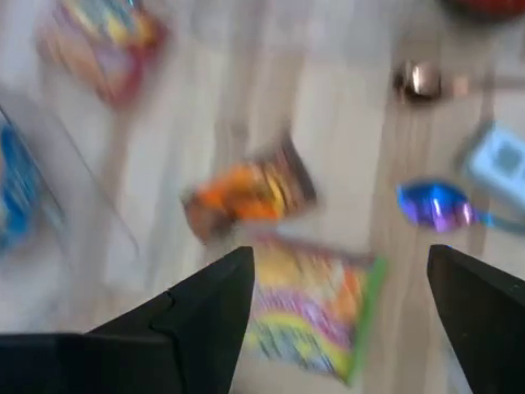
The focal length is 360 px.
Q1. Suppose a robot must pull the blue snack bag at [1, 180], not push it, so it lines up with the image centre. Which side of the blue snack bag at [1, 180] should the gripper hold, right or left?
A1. right

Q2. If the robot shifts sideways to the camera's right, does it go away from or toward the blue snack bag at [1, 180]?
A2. away from

